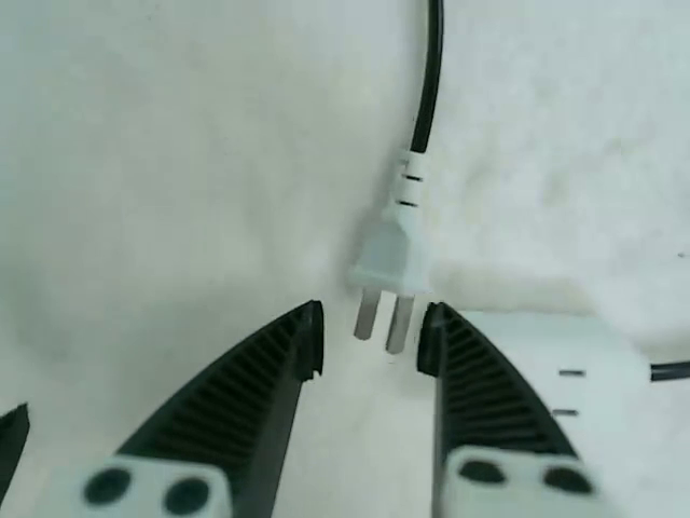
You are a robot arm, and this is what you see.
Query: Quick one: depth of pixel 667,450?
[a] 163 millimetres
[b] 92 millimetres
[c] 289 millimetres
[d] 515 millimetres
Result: a
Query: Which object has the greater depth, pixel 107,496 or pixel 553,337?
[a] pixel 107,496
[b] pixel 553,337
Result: b
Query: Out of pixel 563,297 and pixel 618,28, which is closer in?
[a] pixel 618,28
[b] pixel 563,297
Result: a
